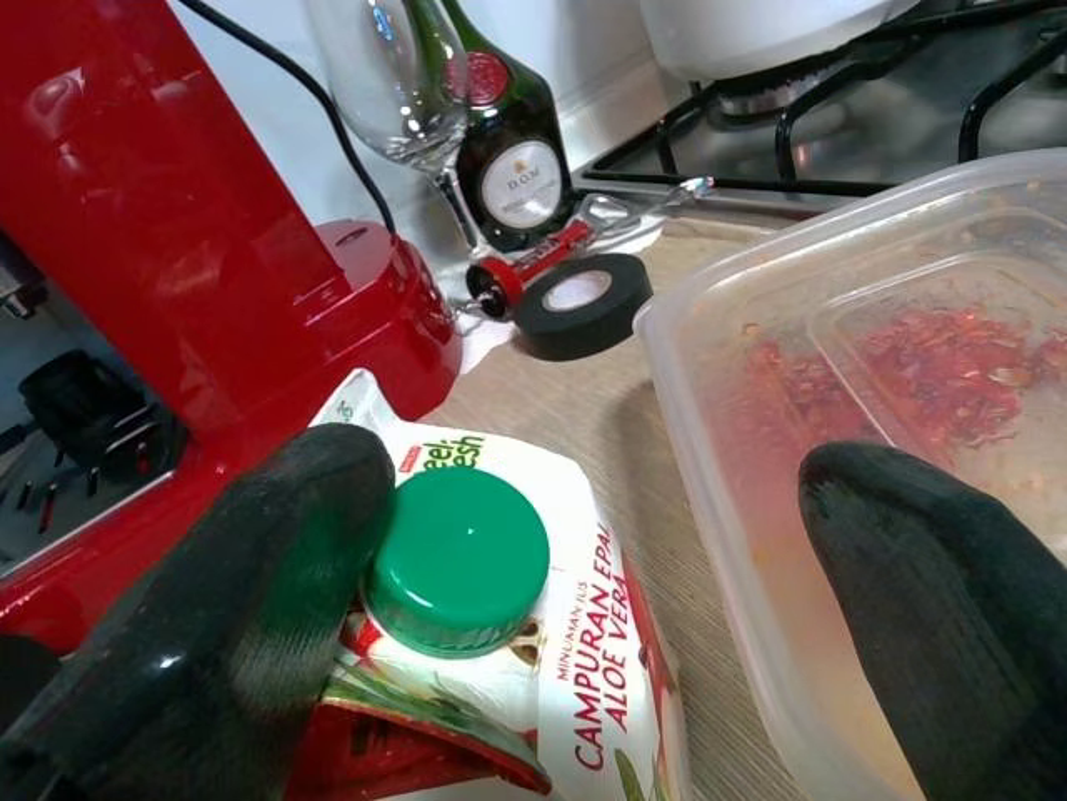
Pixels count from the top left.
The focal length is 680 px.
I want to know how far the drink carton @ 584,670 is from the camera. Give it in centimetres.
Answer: 11 centimetres
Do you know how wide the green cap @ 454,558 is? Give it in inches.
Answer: 1 inch
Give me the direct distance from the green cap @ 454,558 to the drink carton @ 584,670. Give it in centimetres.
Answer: 3 centimetres
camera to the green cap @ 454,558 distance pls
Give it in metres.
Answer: 0.10 metres
